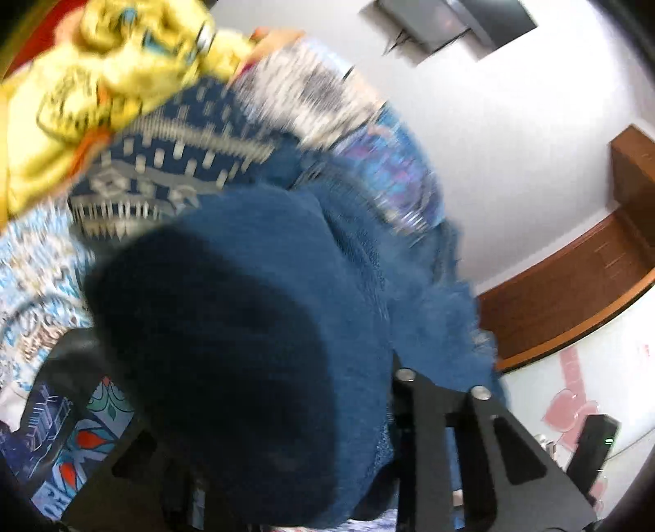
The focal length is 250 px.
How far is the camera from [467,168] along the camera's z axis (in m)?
1.305

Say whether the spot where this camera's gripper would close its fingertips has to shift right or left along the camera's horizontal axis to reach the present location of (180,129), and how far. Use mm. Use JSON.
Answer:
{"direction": "left", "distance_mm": 130}

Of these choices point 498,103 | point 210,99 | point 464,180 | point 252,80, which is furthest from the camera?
point 464,180

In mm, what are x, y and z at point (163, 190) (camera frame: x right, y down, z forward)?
(-120, -54, 148)

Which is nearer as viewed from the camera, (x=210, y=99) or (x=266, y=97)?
(x=210, y=99)

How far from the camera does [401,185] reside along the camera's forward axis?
452 mm

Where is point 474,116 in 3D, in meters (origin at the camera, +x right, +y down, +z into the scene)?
(0.814, -0.820, 1.046)

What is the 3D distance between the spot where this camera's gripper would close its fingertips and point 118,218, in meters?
0.147

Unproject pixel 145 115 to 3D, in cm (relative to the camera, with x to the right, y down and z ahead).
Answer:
(-15.8, -12.9, 14.5)

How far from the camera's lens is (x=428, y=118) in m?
1.130

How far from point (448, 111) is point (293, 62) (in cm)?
113.3

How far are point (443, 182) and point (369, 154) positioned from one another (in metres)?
1.200

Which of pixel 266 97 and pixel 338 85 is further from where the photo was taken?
pixel 338 85

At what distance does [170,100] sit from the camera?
6.65 inches

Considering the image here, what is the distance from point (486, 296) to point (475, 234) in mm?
658

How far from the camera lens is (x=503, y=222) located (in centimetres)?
153.8

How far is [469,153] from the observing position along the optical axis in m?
1.224

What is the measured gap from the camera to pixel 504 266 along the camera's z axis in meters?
1.867

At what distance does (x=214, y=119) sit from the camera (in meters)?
0.207

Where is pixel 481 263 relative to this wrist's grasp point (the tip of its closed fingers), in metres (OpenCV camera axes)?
(1.324, -0.042, 1.762)

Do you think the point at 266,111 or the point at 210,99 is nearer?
the point at 210,99

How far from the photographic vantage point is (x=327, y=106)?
15.65 inches

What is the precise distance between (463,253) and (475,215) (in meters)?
0.395

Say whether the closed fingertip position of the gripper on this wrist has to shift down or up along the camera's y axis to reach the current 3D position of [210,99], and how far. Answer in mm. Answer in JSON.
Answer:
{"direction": "up", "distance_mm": 216}

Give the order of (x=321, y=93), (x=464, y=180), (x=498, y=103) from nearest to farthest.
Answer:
(x=321, y=93) → (x=498, y=103) → (x=464, y=180)

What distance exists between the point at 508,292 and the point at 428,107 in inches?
64.64

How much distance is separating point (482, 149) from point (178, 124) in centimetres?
156.4
